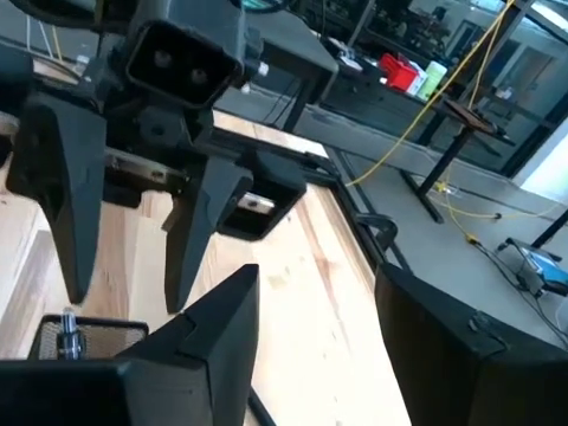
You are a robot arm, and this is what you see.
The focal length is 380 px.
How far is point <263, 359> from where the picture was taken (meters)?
0.355 m
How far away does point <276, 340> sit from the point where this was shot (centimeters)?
37.9 cm
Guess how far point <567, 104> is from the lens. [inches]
178.0 in
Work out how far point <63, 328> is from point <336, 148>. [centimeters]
337.9 cm
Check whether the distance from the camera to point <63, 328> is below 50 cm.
Yes
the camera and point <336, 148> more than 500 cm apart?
No
